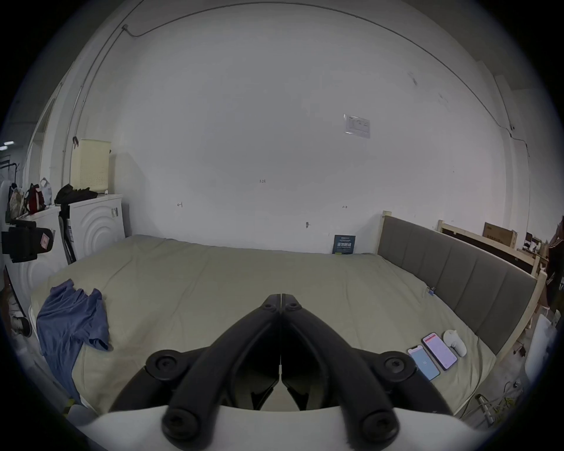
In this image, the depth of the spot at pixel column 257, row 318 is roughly 7.8 cm.
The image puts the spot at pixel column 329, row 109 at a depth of 101.5 cm.
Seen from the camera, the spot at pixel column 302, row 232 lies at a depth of 120.1 cm.
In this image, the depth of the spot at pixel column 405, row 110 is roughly 100.2 cm.
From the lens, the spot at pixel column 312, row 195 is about 114.7 cm away.
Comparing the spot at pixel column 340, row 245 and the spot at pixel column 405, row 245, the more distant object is the spot at pixel column 340, row 245.
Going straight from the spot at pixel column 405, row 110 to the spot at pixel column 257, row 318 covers 183.5 cm.
